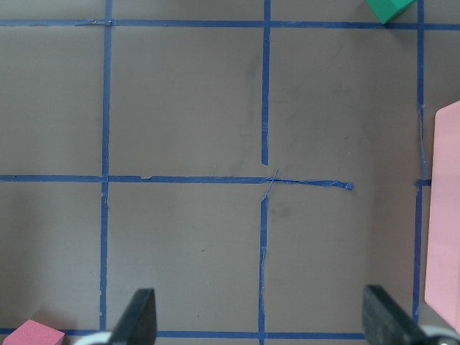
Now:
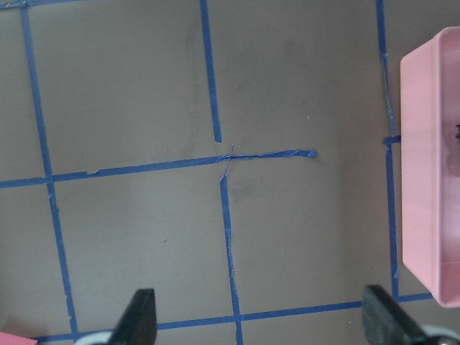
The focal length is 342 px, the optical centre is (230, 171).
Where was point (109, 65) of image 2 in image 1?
[176, 85]
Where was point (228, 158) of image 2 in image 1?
[271, 180]
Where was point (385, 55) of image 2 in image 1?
[422, 106]
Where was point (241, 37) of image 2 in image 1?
[296, 75]
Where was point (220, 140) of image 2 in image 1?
[266, 163]
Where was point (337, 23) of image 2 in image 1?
[383, 73]
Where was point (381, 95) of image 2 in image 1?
[416, 140]
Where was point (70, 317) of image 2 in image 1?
[100, 313]
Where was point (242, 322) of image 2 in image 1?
[266, 340]
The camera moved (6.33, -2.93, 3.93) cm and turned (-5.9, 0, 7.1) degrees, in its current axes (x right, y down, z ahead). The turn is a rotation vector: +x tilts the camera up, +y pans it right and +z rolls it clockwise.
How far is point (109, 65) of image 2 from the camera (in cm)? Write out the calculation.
In image 1: (176, 85)
Lens distortion: small
With the camera's turn undone = (176, 85) rotated by (5.9, 0, -7.1) degrees = (162, 54)
Parallax in x = 162 - 109 = 53 px
Pixels from centre = 162 - 230 = -68 px
Depth = (focal length * move right - pixels from centre * move ahead) / parallax = (342 * 6.33 - (-68) * 3.93) / 53 = (2164.86 - (-267.24)) / 53 = 2432.1 / 53 = 45.9 cm
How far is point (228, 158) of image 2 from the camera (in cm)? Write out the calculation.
In image 1: (271, 180)
Lens distortion: small
With the camera's turn undone = (271, 180) rotated by (5.9, 0, -7.1) degrees = (270, 140)
Parallax in x = 270 - 228 = 42 px
Pixels from centre = 270 - 230 = 40 px
Depth = (focal length * move right - pixels from centre * move ahead) / parallax = (342 * 6.33 - 40 * 3.93) / 42 = (2164.86 - 157.2) / 42 = 2007.66 / 42 = 47.8 cm
